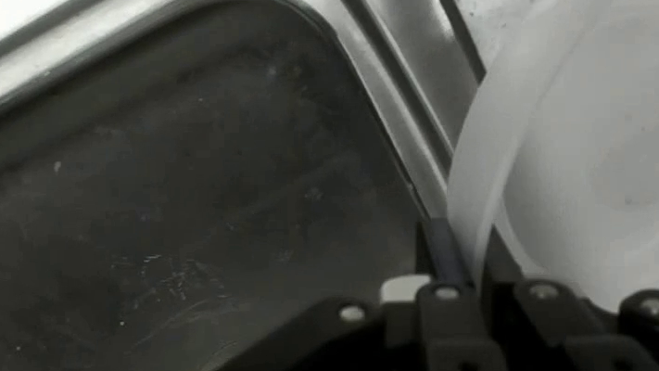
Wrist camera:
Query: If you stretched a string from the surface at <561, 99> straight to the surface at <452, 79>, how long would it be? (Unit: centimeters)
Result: 9 centimeters.
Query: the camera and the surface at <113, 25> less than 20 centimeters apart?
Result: No.
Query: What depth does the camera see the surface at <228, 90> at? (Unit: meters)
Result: 0.31 meters.
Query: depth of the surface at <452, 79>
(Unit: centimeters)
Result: 30 centimeters.
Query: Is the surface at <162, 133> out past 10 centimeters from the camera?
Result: Yes.
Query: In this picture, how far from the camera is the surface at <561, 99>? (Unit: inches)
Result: 8 inches.
